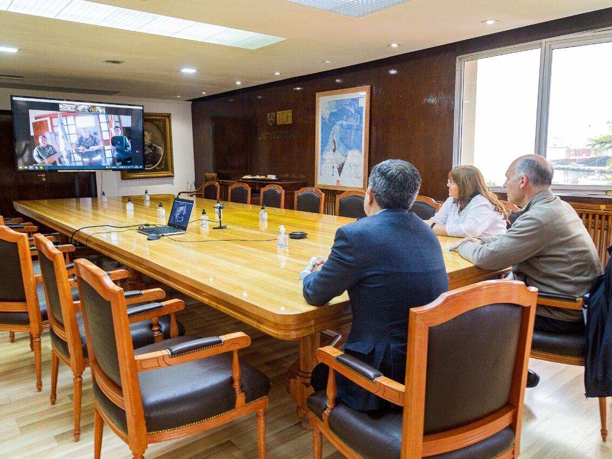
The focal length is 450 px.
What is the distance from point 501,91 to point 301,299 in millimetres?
4099

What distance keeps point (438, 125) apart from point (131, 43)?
345cm

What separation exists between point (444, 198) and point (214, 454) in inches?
156

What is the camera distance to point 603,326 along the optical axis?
1854 mm

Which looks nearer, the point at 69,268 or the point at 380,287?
the point at 380,287

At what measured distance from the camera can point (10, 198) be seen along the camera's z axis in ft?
26.0

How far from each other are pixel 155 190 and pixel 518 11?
26.0 feet

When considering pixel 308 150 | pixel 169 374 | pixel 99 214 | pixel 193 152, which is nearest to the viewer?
pixel 169 374

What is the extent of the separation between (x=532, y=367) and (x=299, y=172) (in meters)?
4.93

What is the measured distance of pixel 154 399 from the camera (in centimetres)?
150

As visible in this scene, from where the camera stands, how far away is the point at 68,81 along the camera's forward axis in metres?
7.39

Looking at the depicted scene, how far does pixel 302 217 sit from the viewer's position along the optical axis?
13.0ft

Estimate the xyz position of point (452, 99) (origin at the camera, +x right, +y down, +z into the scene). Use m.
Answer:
(1.61, -1.42, 4.89)

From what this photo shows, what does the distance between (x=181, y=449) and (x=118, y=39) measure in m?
4.12

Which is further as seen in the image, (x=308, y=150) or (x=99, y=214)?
(x=308, y=150)

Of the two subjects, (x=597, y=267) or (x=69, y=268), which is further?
(x=69, y=268)

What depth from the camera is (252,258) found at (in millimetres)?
2374

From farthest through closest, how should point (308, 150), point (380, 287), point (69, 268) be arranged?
point (308, 150) > point (69, 268) > point (380, 287)

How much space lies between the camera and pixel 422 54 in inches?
203

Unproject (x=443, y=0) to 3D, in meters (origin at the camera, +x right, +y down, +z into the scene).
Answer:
(1.04, -1.73, 3.37)

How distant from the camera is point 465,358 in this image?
1156 mm

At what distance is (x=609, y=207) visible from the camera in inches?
149

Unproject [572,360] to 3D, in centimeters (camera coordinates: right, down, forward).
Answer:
(118, 58, 197)
